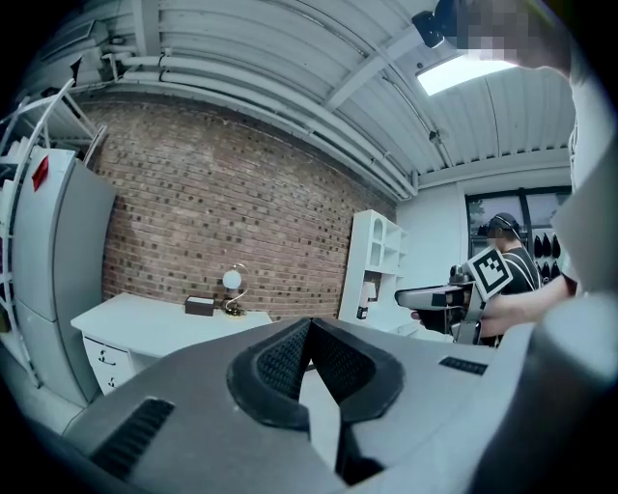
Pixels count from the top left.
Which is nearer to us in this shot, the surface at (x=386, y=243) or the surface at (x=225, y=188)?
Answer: The surface at (x=225, y=188).
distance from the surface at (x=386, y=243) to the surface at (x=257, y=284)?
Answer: 1.510 m.
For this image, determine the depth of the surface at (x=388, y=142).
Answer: 1.592 m.
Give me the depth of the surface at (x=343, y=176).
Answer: 1.728 m.
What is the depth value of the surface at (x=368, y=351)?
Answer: 0.060 m.
